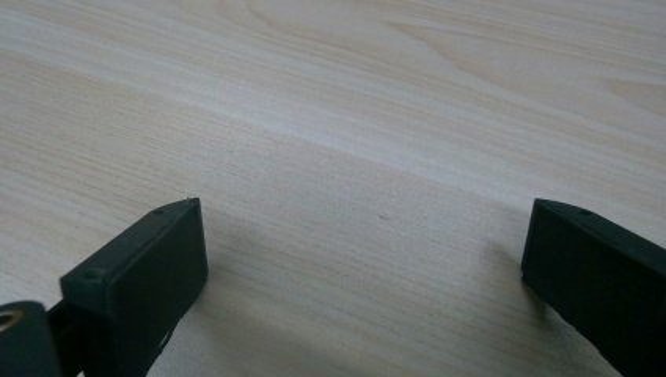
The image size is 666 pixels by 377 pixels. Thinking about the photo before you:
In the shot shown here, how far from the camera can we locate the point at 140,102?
12.8cm

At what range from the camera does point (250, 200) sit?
10.9 cm

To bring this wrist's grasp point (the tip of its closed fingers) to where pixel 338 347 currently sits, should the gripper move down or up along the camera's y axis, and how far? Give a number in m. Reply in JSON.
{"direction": "down", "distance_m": 0.036}

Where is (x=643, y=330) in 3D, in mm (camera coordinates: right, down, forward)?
(53, 24, 58)

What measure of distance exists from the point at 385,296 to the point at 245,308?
0.128 feet

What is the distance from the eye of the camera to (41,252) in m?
0.102

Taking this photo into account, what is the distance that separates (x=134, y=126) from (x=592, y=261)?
140 millimetres

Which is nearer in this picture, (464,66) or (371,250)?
(371,250)

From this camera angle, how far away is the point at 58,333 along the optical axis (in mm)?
53

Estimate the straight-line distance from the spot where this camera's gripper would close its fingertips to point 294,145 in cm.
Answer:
3.1

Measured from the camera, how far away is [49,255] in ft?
0.333

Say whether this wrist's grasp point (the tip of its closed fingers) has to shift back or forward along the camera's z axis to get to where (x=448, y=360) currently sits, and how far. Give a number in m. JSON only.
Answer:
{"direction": "back", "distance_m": 0.024}

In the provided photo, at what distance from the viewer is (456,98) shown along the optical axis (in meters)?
0.128

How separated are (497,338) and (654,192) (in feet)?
0.242

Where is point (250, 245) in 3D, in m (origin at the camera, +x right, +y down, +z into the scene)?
(-0.025, 0.017, 0.102)

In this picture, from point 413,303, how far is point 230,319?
5.1 centimetres

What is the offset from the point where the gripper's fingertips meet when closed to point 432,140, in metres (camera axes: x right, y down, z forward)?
(0.026, -0.023, 0.007)

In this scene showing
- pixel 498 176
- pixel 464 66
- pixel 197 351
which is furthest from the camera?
pixel 464 66

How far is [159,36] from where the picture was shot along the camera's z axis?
144 millimetres

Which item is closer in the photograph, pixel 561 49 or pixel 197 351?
pixel 197 351

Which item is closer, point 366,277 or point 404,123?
point 366,277

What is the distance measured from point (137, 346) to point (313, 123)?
0.281 feet

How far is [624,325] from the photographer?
61mm

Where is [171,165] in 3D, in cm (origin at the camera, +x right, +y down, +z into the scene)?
(-5.4, -0.8, 11.5)

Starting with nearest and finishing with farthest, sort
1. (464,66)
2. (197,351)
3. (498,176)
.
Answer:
(197,351) < (498,176) < (464,66)

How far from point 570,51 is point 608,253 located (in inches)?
4.43

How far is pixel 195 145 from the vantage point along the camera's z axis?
0.119 meters
